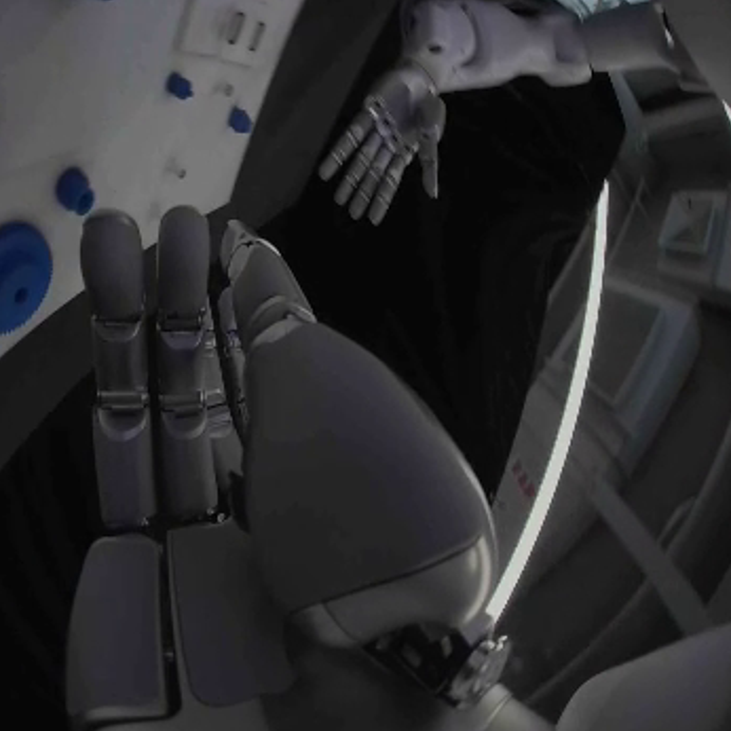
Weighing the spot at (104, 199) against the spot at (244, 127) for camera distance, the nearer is the spot at (104, 199).
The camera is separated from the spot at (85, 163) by 100 millimeters.
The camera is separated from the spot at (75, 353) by 181 millimeters.
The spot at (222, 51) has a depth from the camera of 152 millimeters.
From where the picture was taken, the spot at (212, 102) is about 191 millimeters away.
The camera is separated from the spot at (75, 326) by 166 millimeters.
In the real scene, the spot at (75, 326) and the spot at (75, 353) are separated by 33 millimeters, point to point.
